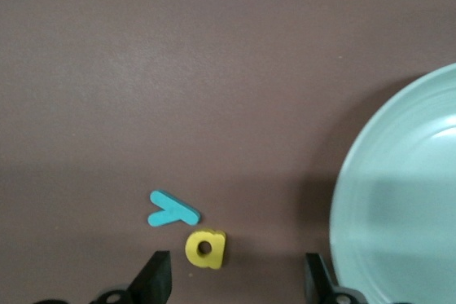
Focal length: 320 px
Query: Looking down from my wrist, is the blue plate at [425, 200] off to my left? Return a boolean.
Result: False
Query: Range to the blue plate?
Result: 20.4 cm.
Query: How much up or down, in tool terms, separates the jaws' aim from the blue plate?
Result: Up by 2.4 cm.
